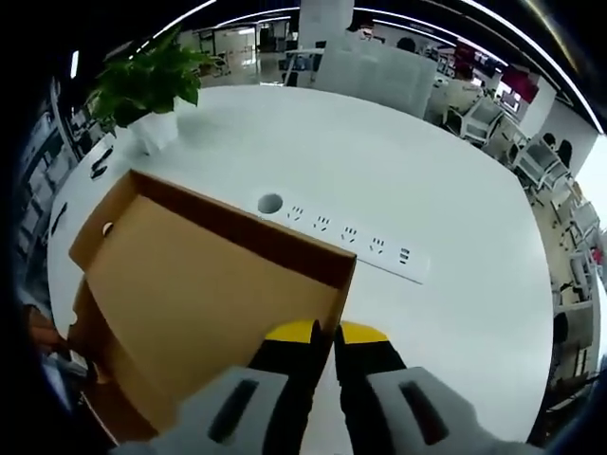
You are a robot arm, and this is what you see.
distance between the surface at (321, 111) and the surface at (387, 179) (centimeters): 32.6
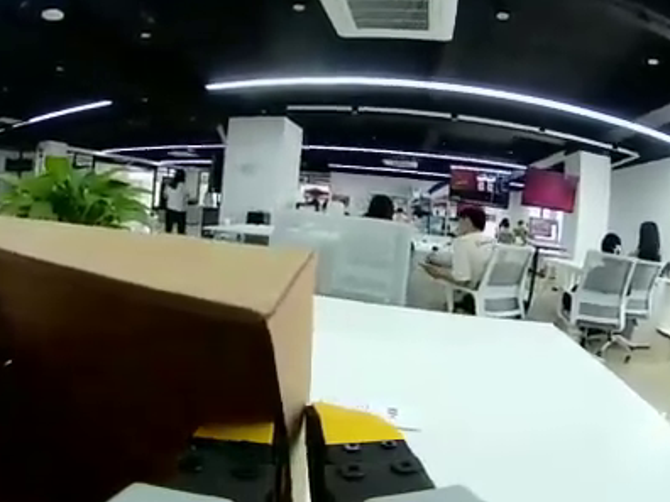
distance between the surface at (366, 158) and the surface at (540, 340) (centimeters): 445.7
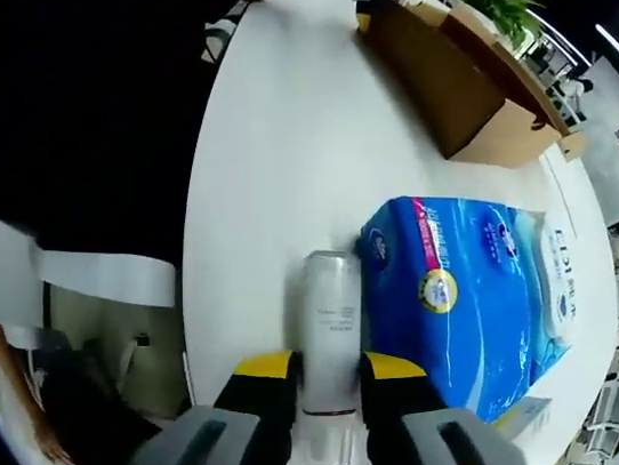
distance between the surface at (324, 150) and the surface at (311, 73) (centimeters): 10.9
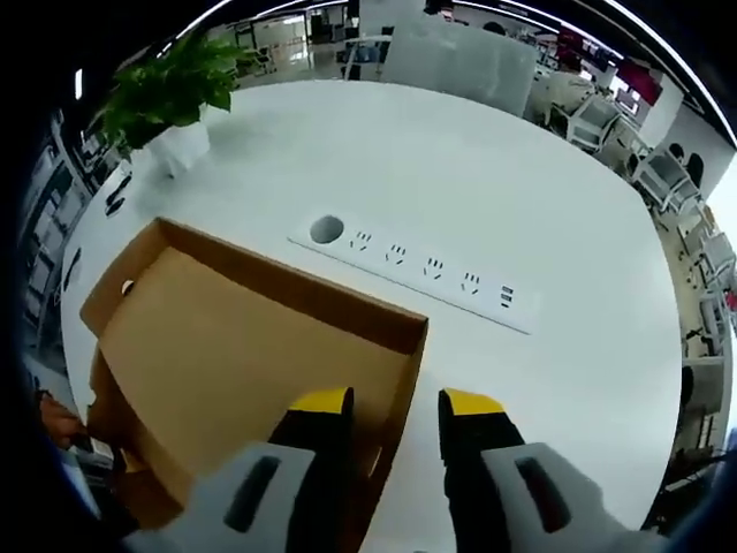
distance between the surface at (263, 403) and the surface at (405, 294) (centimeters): 16.2
